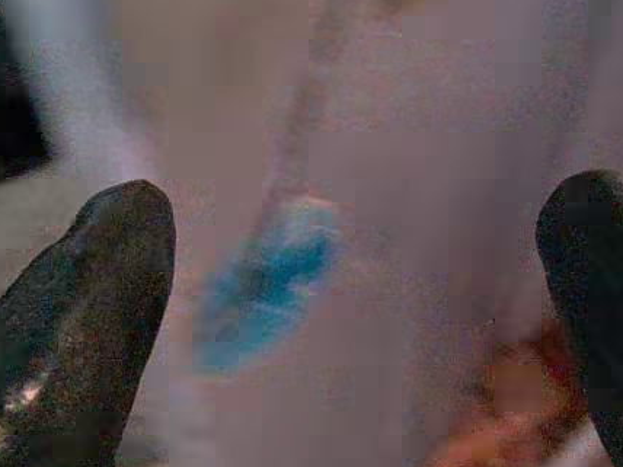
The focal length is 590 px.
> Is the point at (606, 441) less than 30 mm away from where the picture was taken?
nope
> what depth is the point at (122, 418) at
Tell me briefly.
About 78 mm from the camera.
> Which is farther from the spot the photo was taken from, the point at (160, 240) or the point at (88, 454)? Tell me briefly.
Farther: the point at (160, 240)
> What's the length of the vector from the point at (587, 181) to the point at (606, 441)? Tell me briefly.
About 39 mm, straight-line.
